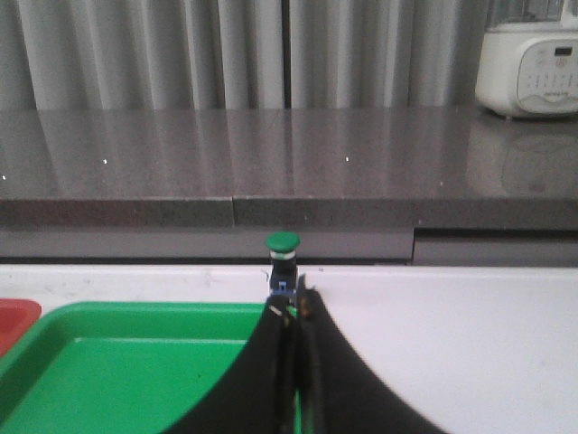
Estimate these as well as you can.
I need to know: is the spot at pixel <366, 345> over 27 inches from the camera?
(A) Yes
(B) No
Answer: B
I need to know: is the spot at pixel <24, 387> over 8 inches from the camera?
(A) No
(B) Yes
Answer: B
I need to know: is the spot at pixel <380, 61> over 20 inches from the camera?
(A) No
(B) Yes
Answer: B
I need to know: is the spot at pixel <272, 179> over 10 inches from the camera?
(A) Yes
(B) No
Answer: A
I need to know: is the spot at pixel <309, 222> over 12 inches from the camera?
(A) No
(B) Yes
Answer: B
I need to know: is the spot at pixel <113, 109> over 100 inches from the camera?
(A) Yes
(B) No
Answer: B
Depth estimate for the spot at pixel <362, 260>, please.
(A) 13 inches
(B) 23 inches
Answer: B
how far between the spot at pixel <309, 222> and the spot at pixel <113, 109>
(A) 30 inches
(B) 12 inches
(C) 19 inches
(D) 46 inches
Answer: A
